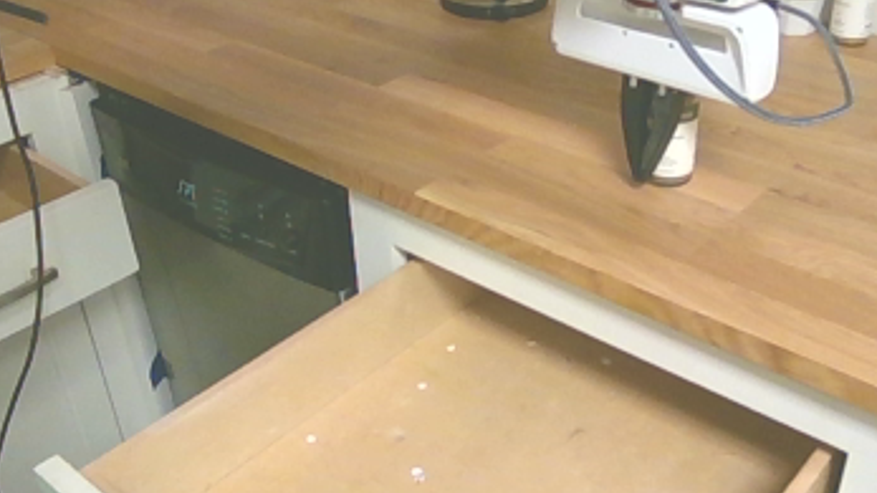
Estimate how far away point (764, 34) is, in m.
0.732
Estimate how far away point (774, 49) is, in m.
0.747
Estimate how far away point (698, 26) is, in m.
0.758
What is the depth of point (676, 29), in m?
0.773
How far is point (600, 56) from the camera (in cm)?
83.0
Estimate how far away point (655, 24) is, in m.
0.784
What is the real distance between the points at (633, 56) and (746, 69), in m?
0.105
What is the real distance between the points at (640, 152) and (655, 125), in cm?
3.7
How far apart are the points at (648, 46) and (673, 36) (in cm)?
2.5
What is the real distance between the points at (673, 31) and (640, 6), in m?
0.034
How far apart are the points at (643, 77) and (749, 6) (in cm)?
11.8
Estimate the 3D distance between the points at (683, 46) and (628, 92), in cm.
7.6
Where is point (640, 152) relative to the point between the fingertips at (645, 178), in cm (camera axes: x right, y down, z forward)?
-0.6, -2.1, -1.3
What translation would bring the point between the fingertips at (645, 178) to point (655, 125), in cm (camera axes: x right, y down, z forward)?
0.2, -4.2, -4.2
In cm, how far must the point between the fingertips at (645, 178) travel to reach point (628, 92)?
8.2
